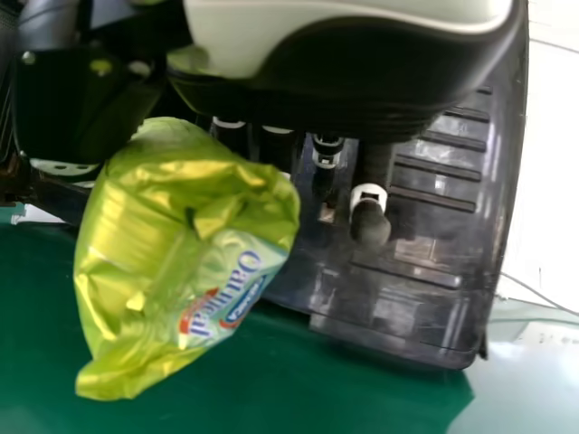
Need depth of the surface at (436, 201) from the camera. Measure in meters. Answer: approx. 0.166 meters
Need depth of the surface at (508, 187) from the camera. Measure in meters. Answer: approx. 0.155 meters
Need depth of the surface at (340, 217) from the camera. Measure in meters. Answer: approx. 0.187 meters
Need depth of the surface at (400, 239) from the camera. Measure in meters. Answer: approx. 0.173 meters
Need depth of the surface at (308, 281) from the camera. Measure in meters. Answer: approx. 0.194 meters
Need depth of the surface at (450, 207) from the camera. Measure in meters. Answer: approx. 0.163 meters
